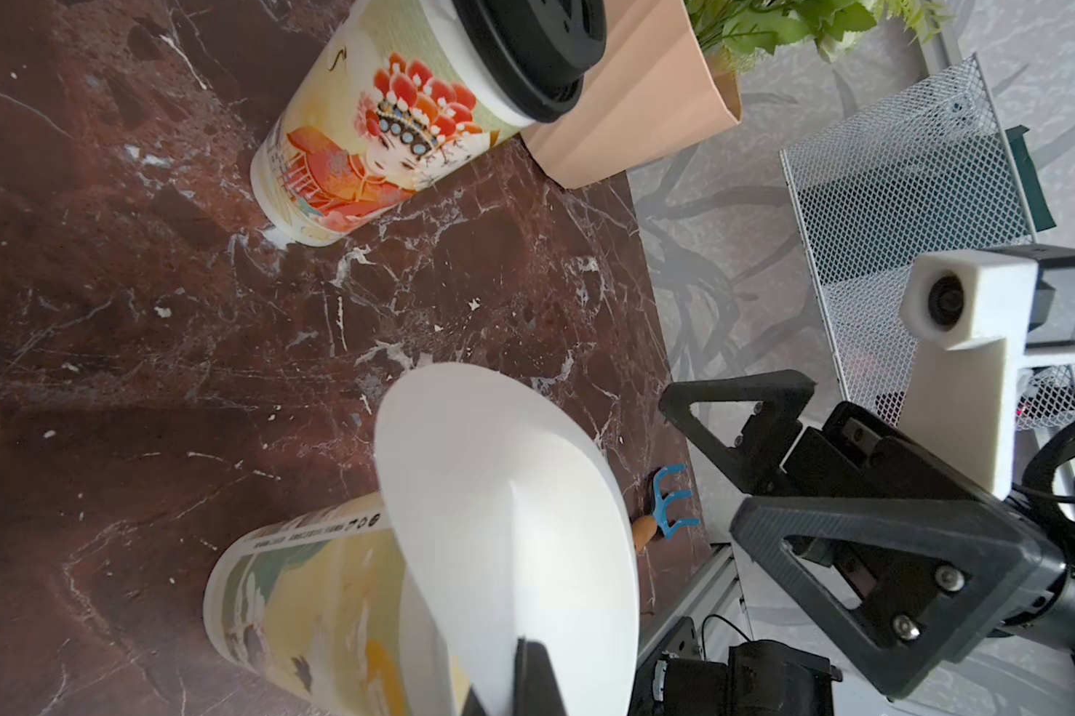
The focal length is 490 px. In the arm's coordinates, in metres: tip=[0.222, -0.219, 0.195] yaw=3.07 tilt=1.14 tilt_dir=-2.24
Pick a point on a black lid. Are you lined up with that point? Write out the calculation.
Black lid: pixel (528, 4)
Going straight down, the gripper lands at: (310, 649)
Offset right in the picture: about 0.004 m
Offset up in the picture: about 0.185 m
Picture right, in the arm's axes = (cos(yaw), sin(yaw)) = (cos(3.07), sin(3.07)) = (-0.997, 0.072)
Picture up, in the arm's axes = (-sin(yaw), cos(yaw)) = (-0.072, -0.997)
Move = offset right * picture right + offset up * picture up = 0.004 * (-0.997, 0.072) + 0.185 * (-0.072, -0.997) = (-0.017, -0.184) m
New position = tip + move = (0.222, -0.219) + (-0.017, -0.184) = (0.205, -0.403) m
Distance to move = sqrt((-0.017)^2 + (-0.184)^2) = 0.185 m
Lined up (within 0.02 m)? 0.185 >= 0.02, so no
